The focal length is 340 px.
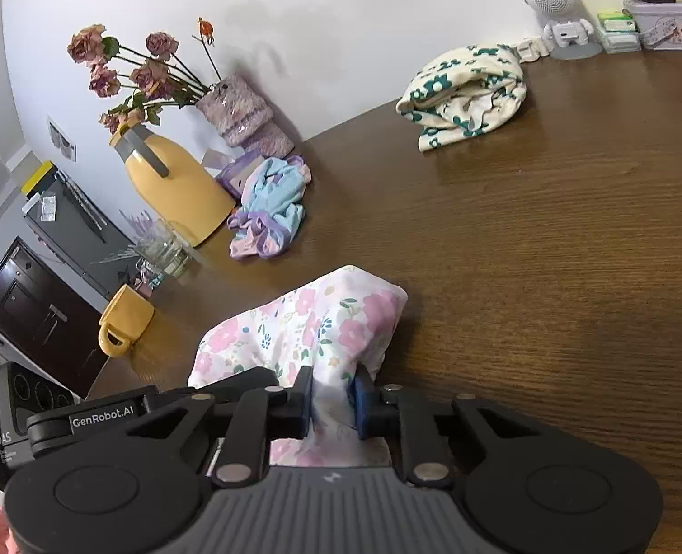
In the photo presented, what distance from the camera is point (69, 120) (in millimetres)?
1298

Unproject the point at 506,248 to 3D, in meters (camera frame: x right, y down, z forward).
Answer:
(0.099, -0.018, 0.185)

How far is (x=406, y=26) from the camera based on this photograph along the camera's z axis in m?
0.45

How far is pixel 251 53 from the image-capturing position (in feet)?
2.05

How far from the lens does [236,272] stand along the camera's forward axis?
0.42 m

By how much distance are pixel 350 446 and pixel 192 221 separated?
63.2 centimetres

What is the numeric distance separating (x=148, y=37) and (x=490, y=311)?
29.60 inches

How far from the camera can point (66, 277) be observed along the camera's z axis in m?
3.16

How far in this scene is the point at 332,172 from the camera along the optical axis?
463 millimetres

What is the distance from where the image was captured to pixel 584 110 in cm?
22.0

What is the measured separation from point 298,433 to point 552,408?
0.10 metres

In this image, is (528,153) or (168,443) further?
(528,153)

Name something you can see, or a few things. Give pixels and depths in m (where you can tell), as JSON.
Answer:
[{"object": "yellow mug", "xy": [124, 321], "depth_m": 0.522}, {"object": "yellow jug", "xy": [171, 185], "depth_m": 0.595}, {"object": "glass", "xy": [162, 248]}]

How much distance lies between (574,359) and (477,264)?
8.7cm

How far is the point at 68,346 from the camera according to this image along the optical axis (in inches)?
125.07

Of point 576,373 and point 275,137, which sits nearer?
point 576,373

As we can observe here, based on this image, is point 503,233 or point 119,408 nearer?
point 119,408

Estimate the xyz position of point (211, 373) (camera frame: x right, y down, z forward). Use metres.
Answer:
(-0.079, 0.058, 0.189)
